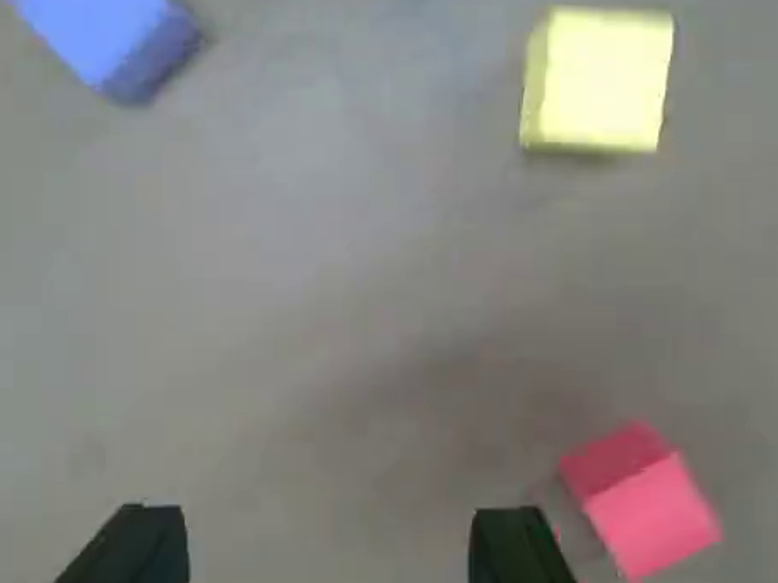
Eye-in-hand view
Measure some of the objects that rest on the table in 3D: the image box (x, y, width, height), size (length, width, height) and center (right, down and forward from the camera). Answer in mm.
yellow cube: [520, 7, 154, 145], [83, 79, 58], [115, -118, 369] mm
pink cube: [561, 422, 161, 161], [67, 63, 60], [150, 124, 406] mm

